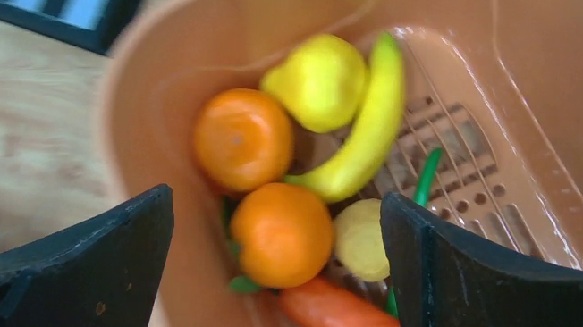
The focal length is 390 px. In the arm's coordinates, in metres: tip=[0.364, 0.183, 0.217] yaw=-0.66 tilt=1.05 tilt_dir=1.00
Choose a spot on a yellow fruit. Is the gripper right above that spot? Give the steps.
Yellow fruit: at (317, 82)
Spot straight below the gripper: (313, 204)
Error right in the image: about 0.005 m
Error up in the image: about 0.088 m
Image right, in the arm's axes = (cos(yaw), sin(yaw)) = (cos(-0.66), sin(-0.66)) = (0.790, -0.613)
Image up, in the arm's axes = (-sin(yaw), cos(yaw)) = (0.613, 0.790)
Move = error right * image right + error up * image up = 0.005 * (0.790, -0.613) + 0.088 * (0.613, 0.790) = (0.058, 0.066) m
Target = tip + move = (0.364, 0.183) + (0.058, 0.066) = (0.422, 0.249) m
Distance to move = sqrt(0.058^2 + 0.066^2) = 0.088 m
Lined up (within 0.02 m)? 0.088 >= 0.02, so no
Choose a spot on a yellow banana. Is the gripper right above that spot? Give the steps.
Yellow banana: at (343, 174)
Spot straight below the gripper: (313, 204)
Error right in the image: about 0.021 m
Error up in the image: about 0.023 m
Image right, in the arm's axes = (cos(yaw), sin(yaw)) = (cos(-0.66), sin(-0.66)) = (0.790, -0.613)
Image up, in the arm's axes = (-sin(yaw), cos(yaw)) = (0.613, 0.790)
Move = error right * image right + error up * image up = 0.021 * (0.790, -0.613) + 0.023 * (0.613, 0.790) = (0.031, 0.005) m
Target = tip + move = (0.364, 0.183) + (0.031, 0.005) = (0.395, 0.188) m
Distance to move = sqrt(0.031^2 + 0.005^2) = 0.031 m
Lined up (within 0.02 m)? 0.031 >= 0.02, so no
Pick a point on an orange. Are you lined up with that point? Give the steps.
Orange: at (283, 231)
Spot straight below the gripper: (313, 204)
Error right in the image: about -0.019 m
Error up in the image: about -0.019 m
Image right, in the arm's axes = (cos(yaw), sin(yaw)) = (cos(-0.66), sin(-0.66)) = (0.790, -0.613)
Image up, in the arm's axes = (-sin(yaw), cos(yaw)) = (0.613, 0.790)
Move = error right * image right + error up * image up = -0.019 * (0.790, -0.613) + (-0.019) * (0.613, 0.790) = (-0.027, -0.003) m
Target = tip + move = (0.364, 0.183) + (-0.027, -0.003) = (0.337, 0.180) m
Distance to move = sqrt((-0.027)^2 + (-0.003)^2) = 0.027 m
Lined up (within 0.02 m)? 0.027 >= 0.02, so no
